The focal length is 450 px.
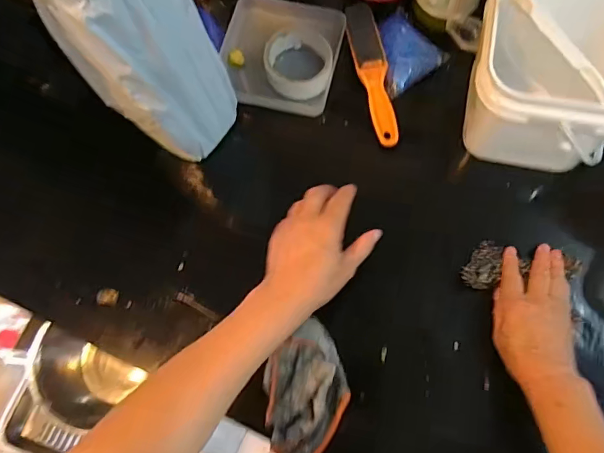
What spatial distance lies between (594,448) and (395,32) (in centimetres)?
53.0

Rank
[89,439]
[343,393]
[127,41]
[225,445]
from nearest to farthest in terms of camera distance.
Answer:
[89,439] → [127,41] → [343,393] → [225,445]

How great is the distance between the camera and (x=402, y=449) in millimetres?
486

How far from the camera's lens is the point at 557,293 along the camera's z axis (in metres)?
0.47

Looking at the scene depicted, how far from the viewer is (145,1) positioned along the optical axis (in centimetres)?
37.1

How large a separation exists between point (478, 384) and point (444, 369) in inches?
1.54

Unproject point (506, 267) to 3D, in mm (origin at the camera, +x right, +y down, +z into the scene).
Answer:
(231, 46, 499)

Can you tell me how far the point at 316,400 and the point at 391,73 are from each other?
0.42m

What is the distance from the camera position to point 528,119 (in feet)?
1.50

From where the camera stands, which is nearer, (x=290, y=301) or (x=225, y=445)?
(x=290, y=301)

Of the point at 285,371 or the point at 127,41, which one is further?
the point at 285,371

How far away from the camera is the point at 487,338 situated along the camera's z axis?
49.2 centimetres

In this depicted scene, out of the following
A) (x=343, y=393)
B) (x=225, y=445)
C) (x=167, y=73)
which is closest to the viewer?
(x=167, y=73)

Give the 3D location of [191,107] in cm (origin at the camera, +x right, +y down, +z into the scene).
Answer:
(-11.8, -12.9, 50.2)

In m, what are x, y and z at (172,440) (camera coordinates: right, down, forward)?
(-0.095, 0.158, 0.340)

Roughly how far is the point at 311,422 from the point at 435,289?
0.20 meters

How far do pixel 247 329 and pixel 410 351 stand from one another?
21.7cm

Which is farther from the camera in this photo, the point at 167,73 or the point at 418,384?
the point at 418,384

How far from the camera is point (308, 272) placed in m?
0.43

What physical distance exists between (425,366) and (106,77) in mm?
439

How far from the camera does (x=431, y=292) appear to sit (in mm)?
523

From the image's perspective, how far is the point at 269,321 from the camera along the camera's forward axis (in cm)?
40.1

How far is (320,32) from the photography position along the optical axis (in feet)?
2.05
